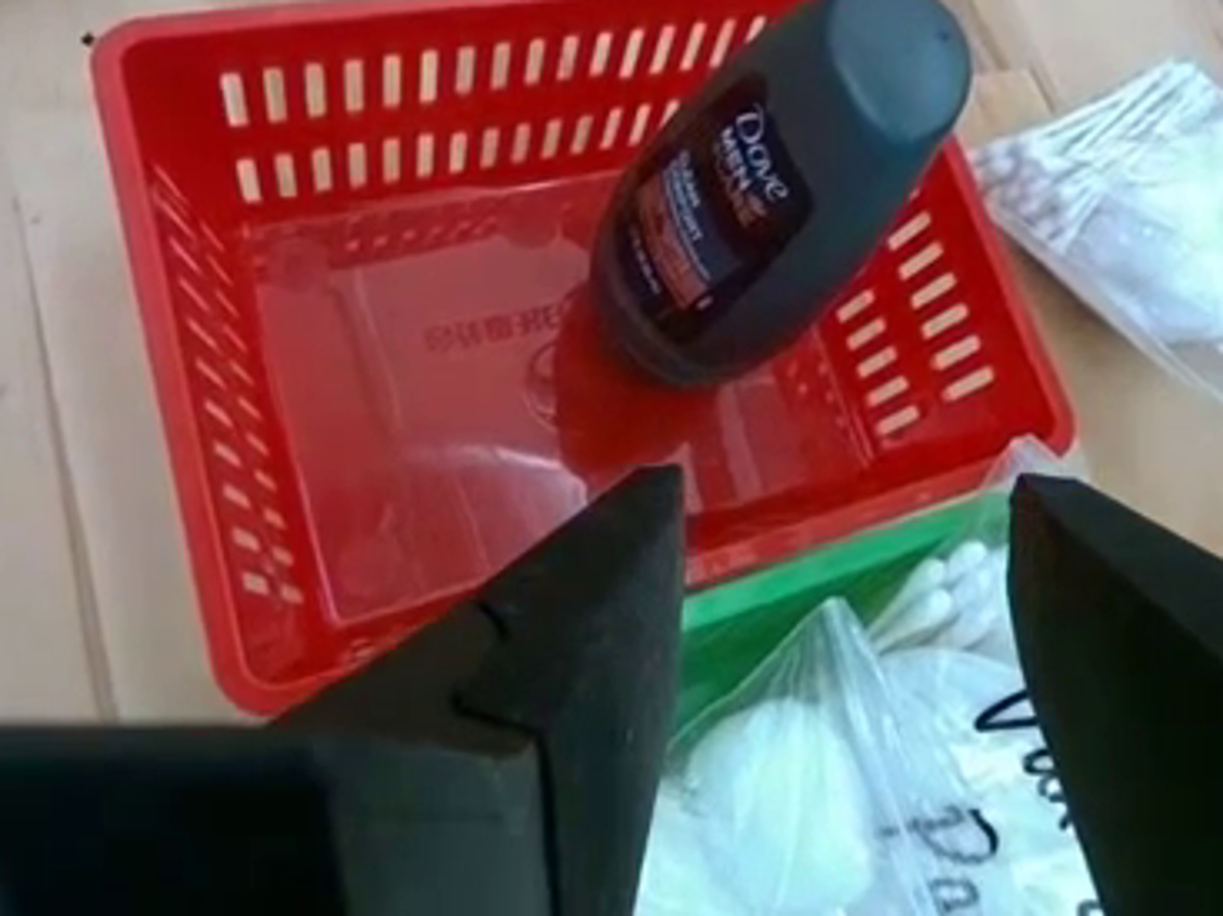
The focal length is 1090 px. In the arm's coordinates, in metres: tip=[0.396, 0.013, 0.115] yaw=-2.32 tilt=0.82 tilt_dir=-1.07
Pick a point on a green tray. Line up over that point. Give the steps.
Green tray: pixel (811, 601)
Where the gripper would land: (598, 648)
Error right in the image ~ 0.026 m
Error up in the image ~ 0.002 m
Image right, in the arm's axes = (cos(yaw), sin(yaw)) = (cos(-2.32), sin(-2.32)) = (-0.681, -0.732)
Image up, in the arm's axes = (-sin(yaw), cos(yaw)) = (0.732, -0.681)
Move = error right * image right + error up * image up = 0.026 * (-0.681, -0.732) + 0.002 * (0.732, -0.681) = (-0.016, -0.020) m
Target = tip + move = (0.396, 0.013) + (-0.016, -0.020) = (0.380, -0.007) m
Distance to move = sqrt((-0.016)**2 + (-0.020)**2) = 0.026 m
Lined up before the move (within 0.02 m)? 0.026 >= 0.02, so no
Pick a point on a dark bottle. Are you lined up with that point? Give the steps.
Dark bottle: pixel (764, 184)
Where the gripper would land: (598, 648)
Error right in the image ~ 0.006 m
Error up in the image ~ 0.060 m
Image right, in the arm's axes = (cos(yaw), sin(yaw)) = (cos(-2.32), sin(-2.32)) = (-0.681, -0.732)
Image up, in the arm's axes = (-sin(yaw), cos(yaw)) = (0.732, -0.681)
Move = error right * image right + error up * image up = 0.006 * (-0.681, -0.732) + 0.060 * (0.732, -0.681) = (0.040, -0.045) m
Target = tip + move = (0.396, 0.013) + (0.040, -0.045) = (0.436, -0.032) m
Distance to move = sqrt(0.040**2 + (-0.045)**2) = 0.060 m
Lined up (within 0.02 m)? 0.060 >= 0.02, so no
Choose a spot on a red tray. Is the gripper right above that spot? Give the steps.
Red tray: pixel (181, 318)
Where the gripper would land: (598, 648)
Error right in the image ~ -0.078 m
Error up in the image ~ 0.040 m
Image right, in the arm's axes = (cos(yaw), sin(yaw)) = (cos(-2.32), sin(-2.32)) = (-0.681, -0.732)
Image up, in the arm's axes = (-sin(yaw), cos(yaw)) = (0.732, -0.681)
Move = error right * image right + error up * image up = -0.078 * (-0.681, -0.732) + 0.040 * (0.732, -0.681) = (0.082, 0.030) m
Target = tip + move = (0.396, 0.013) + (0.082, 0.030) = (0.478, 0.043) m
Distance to move = sqrt(0.082**2 + 0.030**2) = 0.087 m
Lined up (within 0.02 m)? 0.087 >= 0.02, so no
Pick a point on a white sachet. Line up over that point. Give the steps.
White sachet: pixel (1174, 218)
Where the gripper would land: (598, 648)
Error right in the image ~ 0.135 m
Error up in the image ~ 0.105 m
Image right, in the arm's axes = (cos(yaw), sin(yaw)) = (cos(-2.32), sin(-2.32)) = (-0.681, -0.732)
Image up, in the arm's axes = (-sin(yaw), cos(yaw)) = (0.732, -0.681)
Move = error right * image right + error up * image up = 0.135 * (-0.681, -0.732) + 0.105 * (0.732, -0.681) = (-0.015, -0.170) m
Target = tip + move = (0.396, 0.013) + (-0.015, -0.170) = (0.381, -0.157) m
Distance to move = sqrt((-0.015)**2 + (-0.170)**2) = 0.171 m
Lined up before the move (within 0.02 m)? 0.171 >= 0.02, so no
